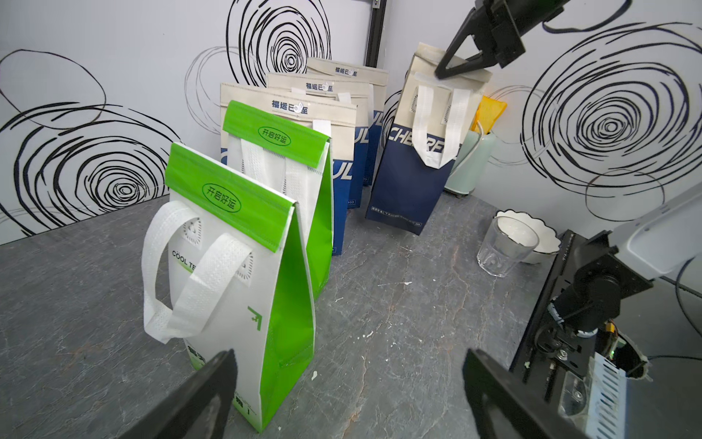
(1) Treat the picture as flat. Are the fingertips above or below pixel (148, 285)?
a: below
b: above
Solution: a
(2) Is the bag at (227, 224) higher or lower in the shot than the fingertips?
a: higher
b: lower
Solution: a
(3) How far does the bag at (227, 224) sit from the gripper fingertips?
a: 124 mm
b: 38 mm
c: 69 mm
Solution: a
